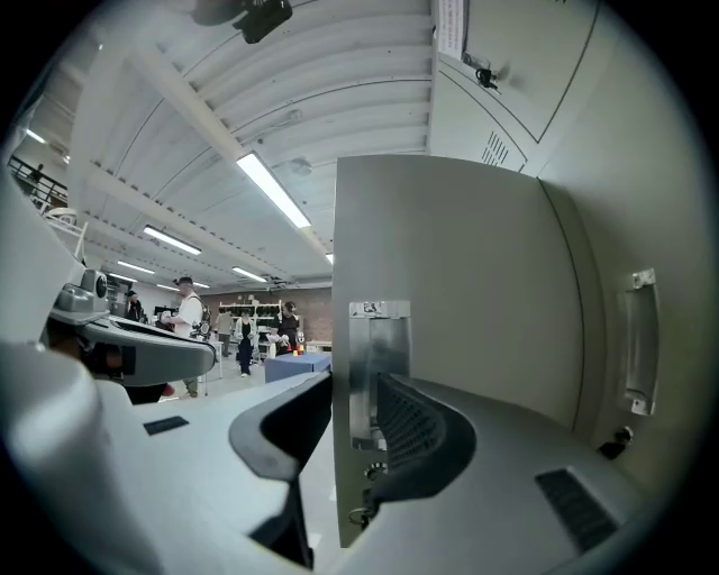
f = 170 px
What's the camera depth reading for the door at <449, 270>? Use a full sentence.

The door at <449, 270> has a depth from the camera of 0.11 meters.

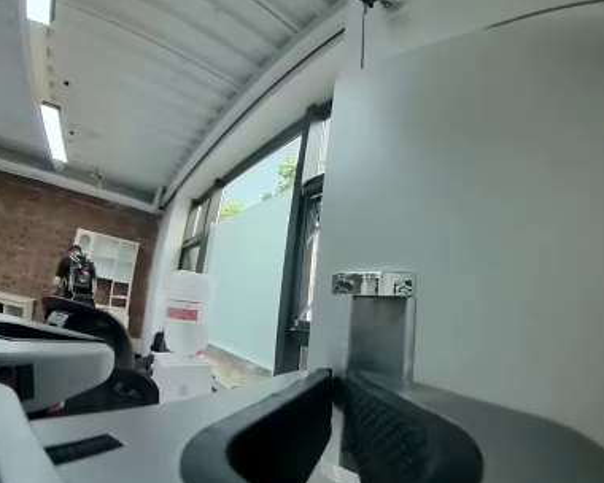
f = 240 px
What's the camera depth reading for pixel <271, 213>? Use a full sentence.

Pixel <271, 213> has a depth from the camera of 1.81 meters.

